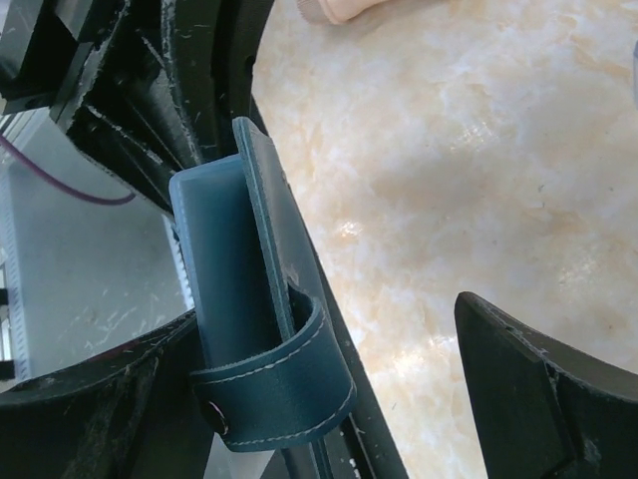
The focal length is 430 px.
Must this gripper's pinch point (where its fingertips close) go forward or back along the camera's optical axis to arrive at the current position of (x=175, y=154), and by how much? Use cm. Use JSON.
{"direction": "forward", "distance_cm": 2.3}

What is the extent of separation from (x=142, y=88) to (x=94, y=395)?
0.426ft

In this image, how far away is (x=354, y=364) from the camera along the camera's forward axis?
340 mm

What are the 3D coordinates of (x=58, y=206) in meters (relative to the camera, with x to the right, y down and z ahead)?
(-0.380, -0.049, 0.663)

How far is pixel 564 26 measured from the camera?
275mm

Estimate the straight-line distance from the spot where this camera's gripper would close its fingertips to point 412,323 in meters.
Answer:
0.181

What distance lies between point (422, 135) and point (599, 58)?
0.415ft

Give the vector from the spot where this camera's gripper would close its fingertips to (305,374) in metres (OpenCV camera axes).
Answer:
(-0.012, 0.009, -0.052)

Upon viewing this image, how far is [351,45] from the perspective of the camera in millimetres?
383

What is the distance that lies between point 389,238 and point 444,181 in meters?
0.060

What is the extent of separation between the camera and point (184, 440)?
0.107m

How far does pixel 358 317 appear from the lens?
0.342 metres

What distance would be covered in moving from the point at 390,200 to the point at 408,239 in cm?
3.6

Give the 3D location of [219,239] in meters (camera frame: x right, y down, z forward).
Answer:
(-0.024, 0.000, 0.108)

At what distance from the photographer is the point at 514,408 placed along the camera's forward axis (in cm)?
9.3

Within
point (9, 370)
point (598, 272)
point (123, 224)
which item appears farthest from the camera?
point (9, 370)

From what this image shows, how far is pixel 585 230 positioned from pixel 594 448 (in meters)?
0.231

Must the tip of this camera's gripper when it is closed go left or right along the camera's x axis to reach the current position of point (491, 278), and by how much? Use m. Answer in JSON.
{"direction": "right", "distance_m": 0.108}

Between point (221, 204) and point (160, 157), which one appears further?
point (160, 157)

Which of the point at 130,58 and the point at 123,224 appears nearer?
the point at 130,58

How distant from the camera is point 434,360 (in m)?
0.300

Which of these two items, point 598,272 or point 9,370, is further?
point 9,370

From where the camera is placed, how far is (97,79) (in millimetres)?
158

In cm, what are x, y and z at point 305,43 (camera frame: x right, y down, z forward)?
(-1.2, -18.9, 41.8)

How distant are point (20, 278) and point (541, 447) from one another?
2.624ft

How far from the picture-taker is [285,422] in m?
0.096

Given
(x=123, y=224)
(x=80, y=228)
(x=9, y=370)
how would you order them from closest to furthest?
(x=123, y=224) → (x=80, y=228) → (x=9, y=370)
